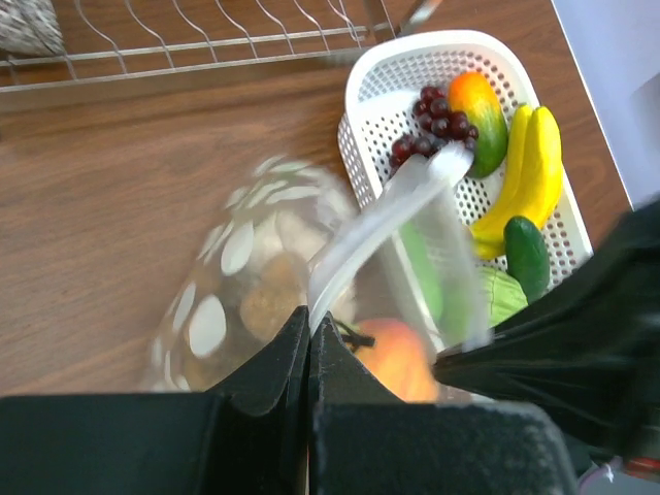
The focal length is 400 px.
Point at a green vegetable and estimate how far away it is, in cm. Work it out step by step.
Location: (528, 260)
Opposite edges: (508, 262), (547, 255)
Apparent size = √((547 − 508)² + (262 − 255)²) = 40 px
True size ≈ 3.9 cm
Depth = focal length × true size / apparent size = 400 × 3.9 / 40 = 39.0 cm
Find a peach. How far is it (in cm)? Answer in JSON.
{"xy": [402, 371], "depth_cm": 19.9}
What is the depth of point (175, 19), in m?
0.398
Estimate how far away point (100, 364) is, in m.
0.339
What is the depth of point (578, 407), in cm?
16.9
